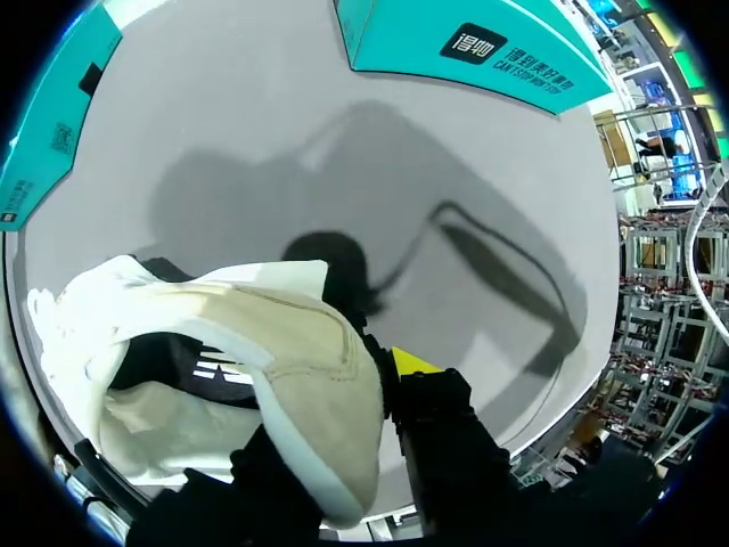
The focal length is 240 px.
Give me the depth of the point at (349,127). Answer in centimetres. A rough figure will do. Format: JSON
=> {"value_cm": 19}
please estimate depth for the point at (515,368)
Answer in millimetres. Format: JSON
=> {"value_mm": 255}
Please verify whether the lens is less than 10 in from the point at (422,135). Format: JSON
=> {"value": true}
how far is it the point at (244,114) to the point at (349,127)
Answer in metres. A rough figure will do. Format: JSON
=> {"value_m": 0.10}
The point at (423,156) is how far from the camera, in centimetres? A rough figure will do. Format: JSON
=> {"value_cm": 21}
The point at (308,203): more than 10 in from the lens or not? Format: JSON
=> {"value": false}
